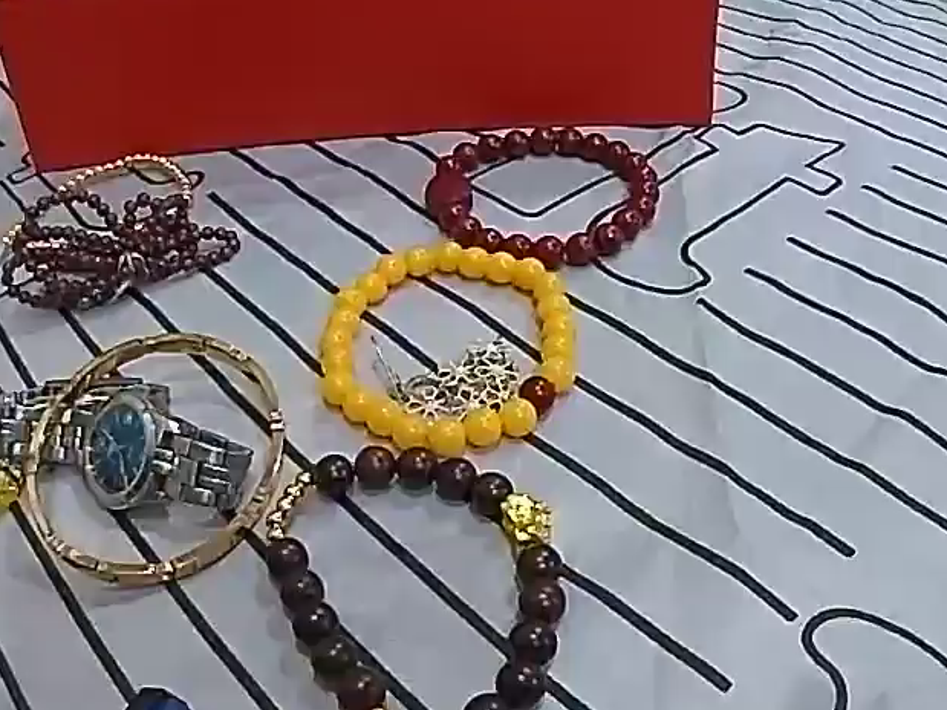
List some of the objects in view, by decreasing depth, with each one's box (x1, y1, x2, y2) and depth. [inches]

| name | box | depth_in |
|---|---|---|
| dark red bead bracelet | [425, 127, 661, 266] | 9.7 |
| dark brown bead bracelet | [2, 155, 240, 311] | 8.9 |
| yellow bead bracelet | [318, 242, 575, 459] | 7.4 |

